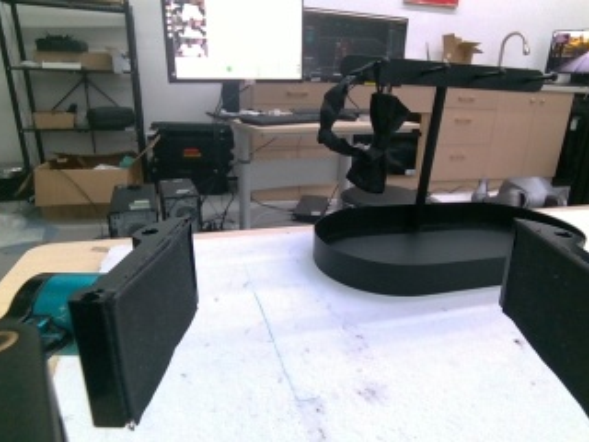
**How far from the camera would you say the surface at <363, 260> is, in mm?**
340 millimeters

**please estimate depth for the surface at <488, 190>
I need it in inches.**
111 inches

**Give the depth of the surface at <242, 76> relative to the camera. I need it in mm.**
1689 millimeters

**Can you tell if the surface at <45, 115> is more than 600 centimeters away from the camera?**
Nope

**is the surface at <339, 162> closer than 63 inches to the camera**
Nope

